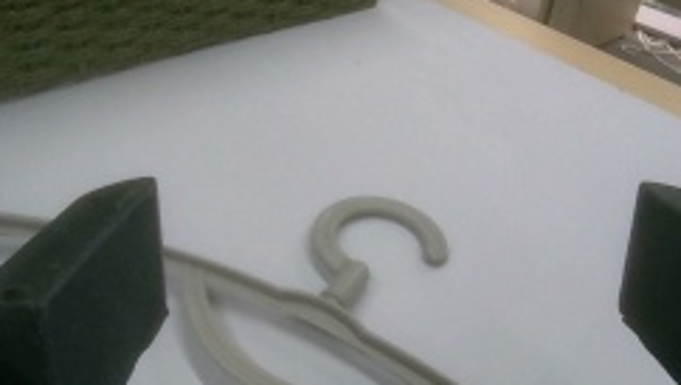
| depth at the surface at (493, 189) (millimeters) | 338 |
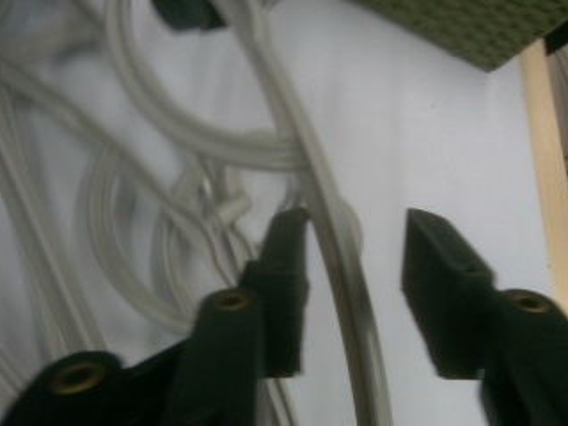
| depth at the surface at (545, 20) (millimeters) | 336 |
